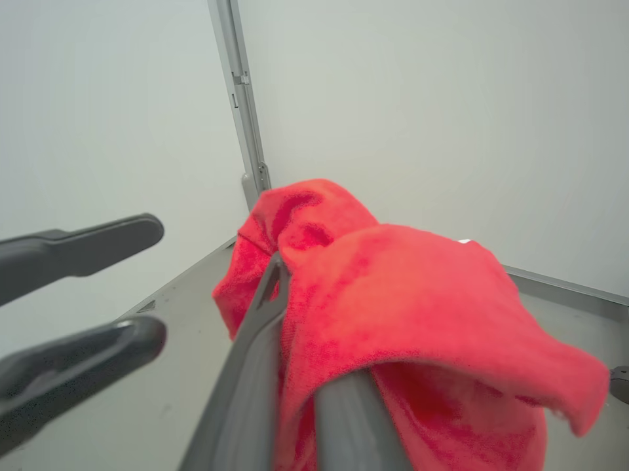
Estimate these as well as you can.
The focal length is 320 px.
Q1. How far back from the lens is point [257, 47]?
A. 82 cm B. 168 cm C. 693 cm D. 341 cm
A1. A

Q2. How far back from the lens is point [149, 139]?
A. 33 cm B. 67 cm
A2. B

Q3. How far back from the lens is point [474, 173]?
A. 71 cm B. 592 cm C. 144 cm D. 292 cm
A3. A

